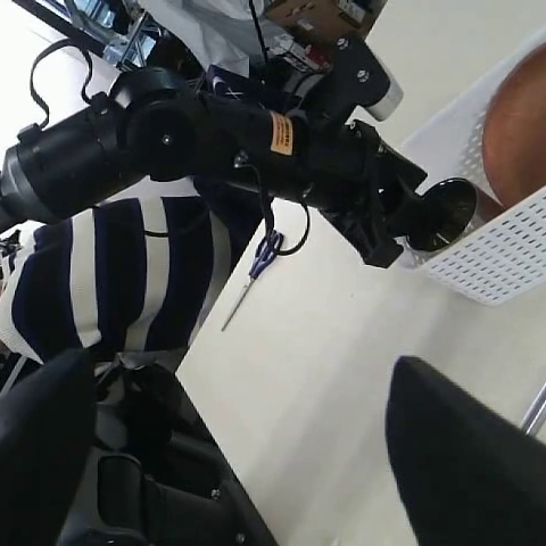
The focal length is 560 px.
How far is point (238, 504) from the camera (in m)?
0.584
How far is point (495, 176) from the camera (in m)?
0.471
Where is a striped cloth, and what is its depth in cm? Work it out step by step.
Position in the image: (100, 284)
Edges: (116, 202), (123, 352)
Apparent span = √((123 − 116)² + (352 − 202)²) = 150 px
Real span ≈ 36.6 cm
Distance from the camera = focal length × real span ÷ apparent span = 560 × 36.6 ÷ 150 = 136.6 cm
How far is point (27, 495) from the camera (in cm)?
8.6
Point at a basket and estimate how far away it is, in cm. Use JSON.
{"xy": [543, 236], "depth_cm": 39.5}
